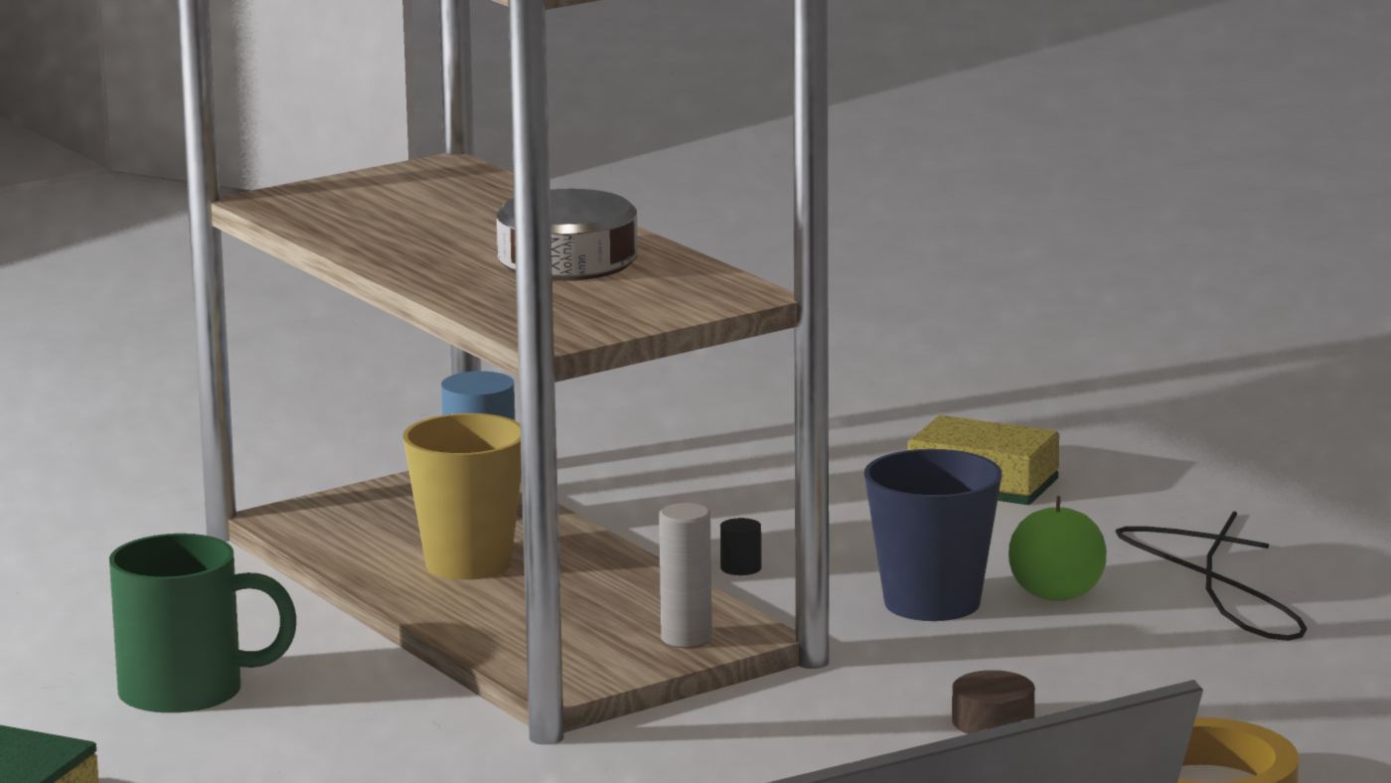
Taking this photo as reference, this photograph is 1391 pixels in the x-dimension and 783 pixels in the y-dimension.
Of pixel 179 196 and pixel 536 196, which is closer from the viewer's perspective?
pixel 536 196

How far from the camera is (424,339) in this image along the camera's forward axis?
3.076 metres

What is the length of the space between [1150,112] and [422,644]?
1364 mm

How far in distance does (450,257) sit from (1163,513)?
21.09 inches

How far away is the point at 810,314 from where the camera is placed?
7.861ft

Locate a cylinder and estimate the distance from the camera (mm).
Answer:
(740,547), 2608 mm

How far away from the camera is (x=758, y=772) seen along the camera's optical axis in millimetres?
2329

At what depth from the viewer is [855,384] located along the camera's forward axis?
9.730ft

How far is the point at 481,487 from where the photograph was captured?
8.353 ft

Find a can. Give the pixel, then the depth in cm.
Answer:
(579, 234), 243.1 cm

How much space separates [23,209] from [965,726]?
1.312 metres

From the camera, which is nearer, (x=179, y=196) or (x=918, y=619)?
(x=918, y=619)

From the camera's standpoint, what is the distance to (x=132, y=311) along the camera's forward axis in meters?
3.149

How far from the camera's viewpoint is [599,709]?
7.860 ft

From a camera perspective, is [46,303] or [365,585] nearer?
[365,585]

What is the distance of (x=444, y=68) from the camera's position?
2.691 m

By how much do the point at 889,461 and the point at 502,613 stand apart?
0.863 feet

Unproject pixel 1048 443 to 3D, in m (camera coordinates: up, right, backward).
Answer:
(-0.035, 0.238, -2.745)

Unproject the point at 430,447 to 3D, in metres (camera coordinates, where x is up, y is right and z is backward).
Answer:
(-0.036, -0.169, -2.598)
